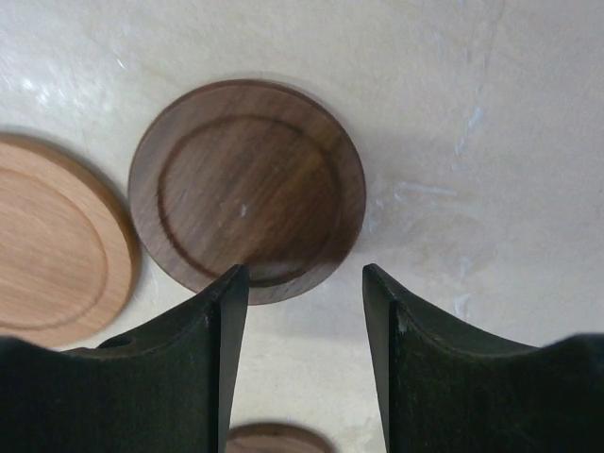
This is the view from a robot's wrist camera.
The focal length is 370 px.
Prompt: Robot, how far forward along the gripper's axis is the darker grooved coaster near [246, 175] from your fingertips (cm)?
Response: 2.0

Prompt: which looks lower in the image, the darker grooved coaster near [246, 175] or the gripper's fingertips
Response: the gripper's fingertips

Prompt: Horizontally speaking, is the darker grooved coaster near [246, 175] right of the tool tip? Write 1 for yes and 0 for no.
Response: 0

